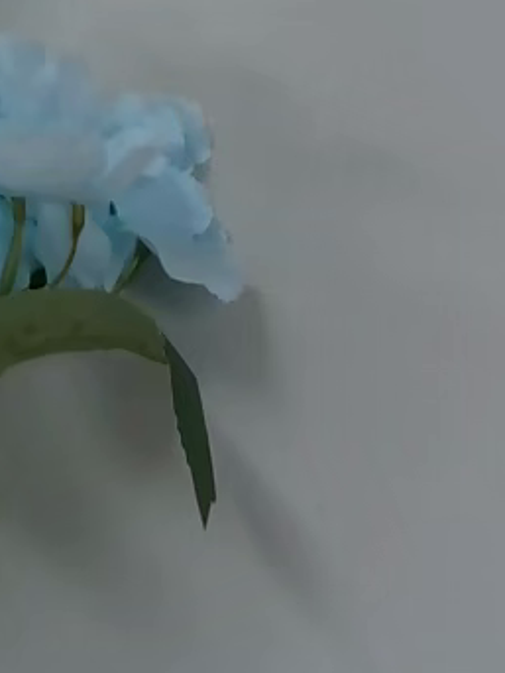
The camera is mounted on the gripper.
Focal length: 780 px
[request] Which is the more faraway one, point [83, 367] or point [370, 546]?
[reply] Point [83, 367].
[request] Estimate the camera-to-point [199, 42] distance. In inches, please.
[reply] 10.4 inches.
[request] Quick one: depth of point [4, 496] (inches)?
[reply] 10.6 inches.
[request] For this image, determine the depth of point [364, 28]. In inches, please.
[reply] 9.7 inches.
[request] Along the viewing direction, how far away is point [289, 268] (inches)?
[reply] 9.6 inches.
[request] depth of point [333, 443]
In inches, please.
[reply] 9.2 inches.
